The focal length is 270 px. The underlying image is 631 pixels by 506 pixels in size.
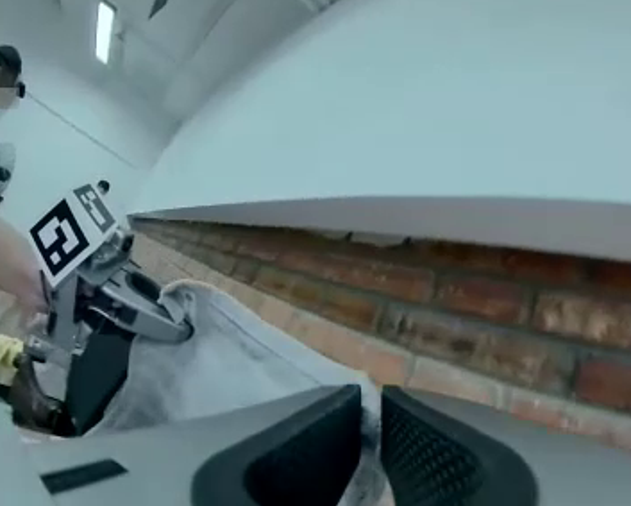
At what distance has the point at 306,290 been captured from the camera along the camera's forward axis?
1.650ft

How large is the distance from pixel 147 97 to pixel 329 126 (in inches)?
191.77

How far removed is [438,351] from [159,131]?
500.9 centimetres

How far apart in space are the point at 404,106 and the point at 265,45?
232.1 centimetres

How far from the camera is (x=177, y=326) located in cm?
27.9

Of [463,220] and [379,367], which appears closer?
[463,220]

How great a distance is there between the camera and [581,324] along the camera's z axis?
0.607ft

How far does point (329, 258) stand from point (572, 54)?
0.47 metres

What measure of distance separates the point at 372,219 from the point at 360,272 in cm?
11.9

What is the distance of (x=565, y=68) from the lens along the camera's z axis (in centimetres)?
16.9

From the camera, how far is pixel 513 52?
8.91 inches

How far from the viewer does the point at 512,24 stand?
0.814 feet

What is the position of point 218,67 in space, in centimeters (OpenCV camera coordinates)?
(-114.3, -201.6, 265.8)

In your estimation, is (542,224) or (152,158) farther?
(152,158)

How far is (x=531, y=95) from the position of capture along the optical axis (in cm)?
18.9

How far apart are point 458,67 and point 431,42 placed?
5.17 inches

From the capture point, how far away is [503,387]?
0.721 ft

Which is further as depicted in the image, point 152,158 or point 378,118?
point 152,158

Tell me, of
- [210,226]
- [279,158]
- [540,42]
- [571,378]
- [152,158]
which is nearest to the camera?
[571,378]

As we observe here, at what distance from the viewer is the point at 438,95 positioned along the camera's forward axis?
282 mm

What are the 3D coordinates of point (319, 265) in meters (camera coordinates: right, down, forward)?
(0.006, 0.023, 0.508)

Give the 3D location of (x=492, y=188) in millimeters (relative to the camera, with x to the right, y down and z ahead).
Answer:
(143, -55, 186)

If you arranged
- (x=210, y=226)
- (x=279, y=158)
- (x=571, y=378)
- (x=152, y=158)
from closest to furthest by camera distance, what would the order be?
(x=571, y=378) < (x=279, y=158) < (x=210, y=226) < (x=152, y=158)
